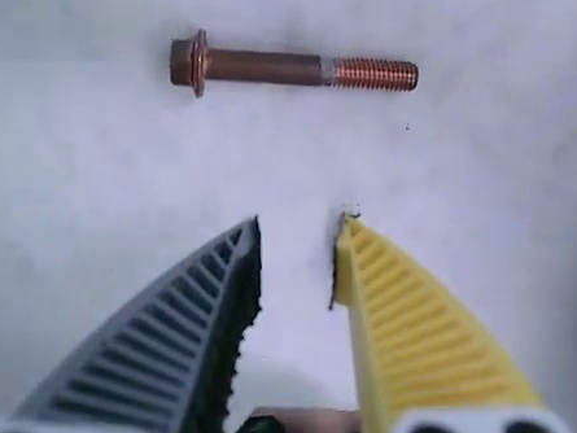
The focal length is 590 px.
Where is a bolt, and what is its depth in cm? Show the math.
Position in the image: (292, 69)
Edge pixels: (169, 64), (388, 58)
Size in the image = sqrt((388 - 169)**2 + (64 - 58)**2) = 219 px
Real size ~ 6.4 cm
Depth = focal length * real size / size in the image = 590 * 6.4 / 219 = 17.2 cm
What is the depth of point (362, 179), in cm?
19.5
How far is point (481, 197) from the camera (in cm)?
19.8
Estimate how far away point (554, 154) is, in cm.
19.1
